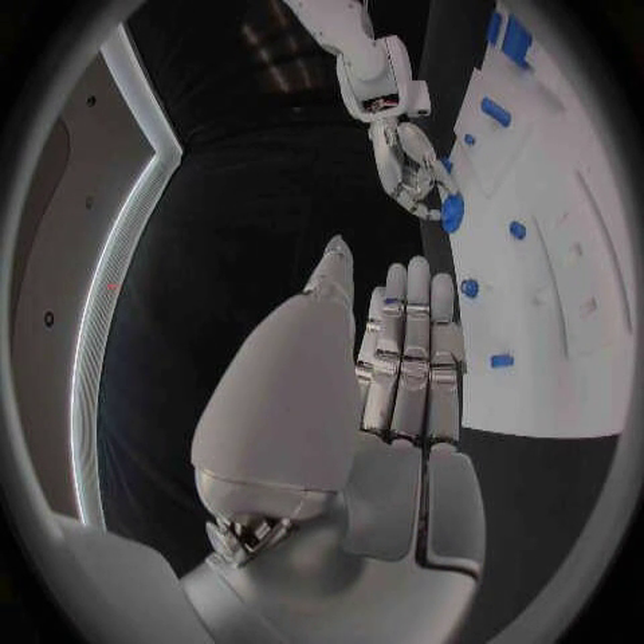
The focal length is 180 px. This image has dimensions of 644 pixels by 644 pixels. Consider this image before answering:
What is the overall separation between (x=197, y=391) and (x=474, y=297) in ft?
2.702

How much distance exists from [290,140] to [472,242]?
47.05 inches

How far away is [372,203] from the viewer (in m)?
0.782

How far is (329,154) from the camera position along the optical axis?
883mm

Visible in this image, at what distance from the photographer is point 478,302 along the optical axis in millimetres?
199

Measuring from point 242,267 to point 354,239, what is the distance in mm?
493

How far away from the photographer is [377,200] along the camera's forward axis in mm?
784

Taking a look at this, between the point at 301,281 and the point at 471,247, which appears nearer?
the point at 471,247

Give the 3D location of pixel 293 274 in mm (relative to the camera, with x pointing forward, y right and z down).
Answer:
(716, -131, -150)

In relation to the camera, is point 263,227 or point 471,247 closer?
point 471,247

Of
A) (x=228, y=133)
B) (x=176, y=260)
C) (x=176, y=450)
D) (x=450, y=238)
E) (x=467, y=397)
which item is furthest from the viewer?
(x=228, y=133)

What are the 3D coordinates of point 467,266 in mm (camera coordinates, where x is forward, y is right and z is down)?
(227, 220, -68)

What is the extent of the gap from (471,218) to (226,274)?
83.2 centimetres

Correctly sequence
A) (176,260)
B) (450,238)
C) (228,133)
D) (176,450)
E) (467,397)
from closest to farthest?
(467,397)
(450,238)
(176,450)
(176,260)
(228,133)

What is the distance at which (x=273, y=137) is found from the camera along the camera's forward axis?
0.962 m

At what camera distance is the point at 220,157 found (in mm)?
956

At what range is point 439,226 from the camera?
33.2 centimetres

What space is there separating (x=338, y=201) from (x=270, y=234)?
0.341 meters

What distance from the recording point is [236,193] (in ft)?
2.776

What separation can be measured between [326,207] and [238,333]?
590mm

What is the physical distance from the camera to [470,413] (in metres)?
0.190

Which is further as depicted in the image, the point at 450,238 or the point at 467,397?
the point at 450,238

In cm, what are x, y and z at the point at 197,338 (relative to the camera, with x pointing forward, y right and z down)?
(63.1, -51.9, 5.8)
